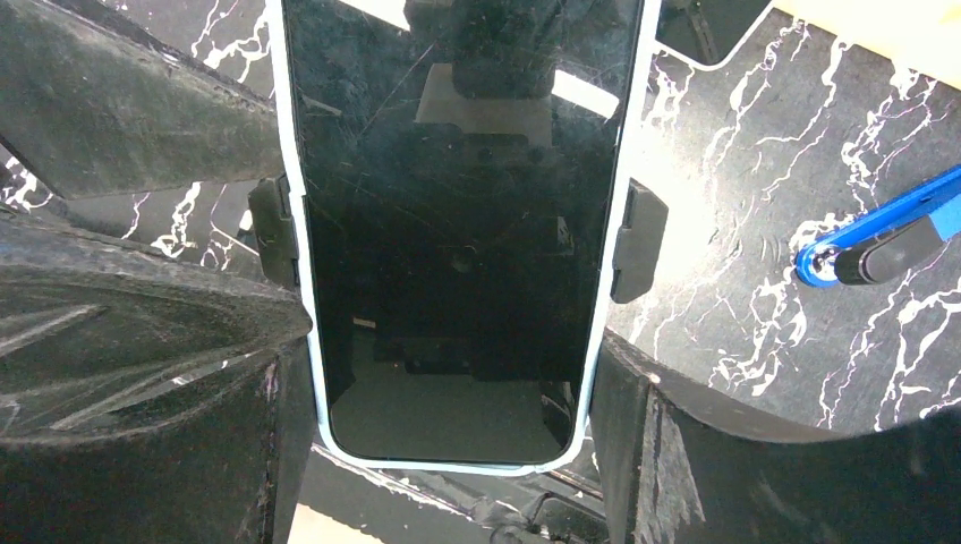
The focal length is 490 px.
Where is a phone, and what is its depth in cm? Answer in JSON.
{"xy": [455, 108], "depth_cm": 10.1}
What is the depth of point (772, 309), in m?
0.40
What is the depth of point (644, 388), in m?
0.09
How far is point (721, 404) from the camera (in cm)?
8.6
